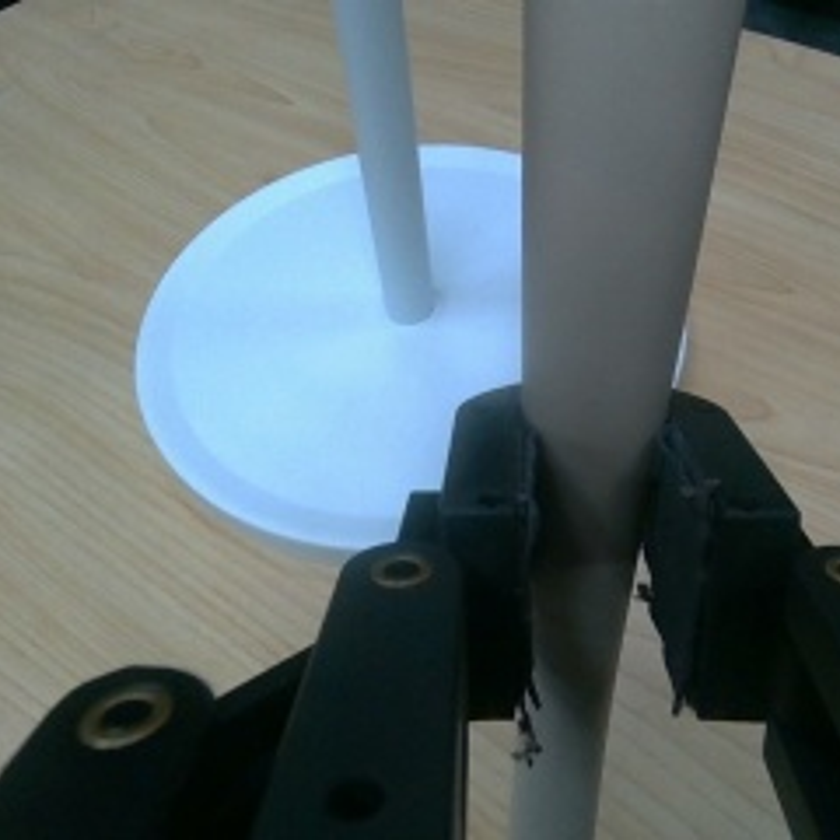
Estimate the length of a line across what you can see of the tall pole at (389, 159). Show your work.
Actual size ≈ 1.8 cm
Endpoints: (362, 164), (417, 155)
Size in the image = sqrt((417 - 362)^2 + (164 - 155)^2) = 56 px
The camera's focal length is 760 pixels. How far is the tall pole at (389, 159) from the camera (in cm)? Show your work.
Depth = focal length * actual size / size in the image = 760 * 1.8 / 56 = 24.4 cm
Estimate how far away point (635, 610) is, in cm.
23.3
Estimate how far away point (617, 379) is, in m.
0.081
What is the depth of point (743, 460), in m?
0.083
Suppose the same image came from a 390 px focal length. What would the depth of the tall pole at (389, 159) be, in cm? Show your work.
Depth = focal length * actual size / size in the image = 390 * 1.8 / 56 = 12.5 cm
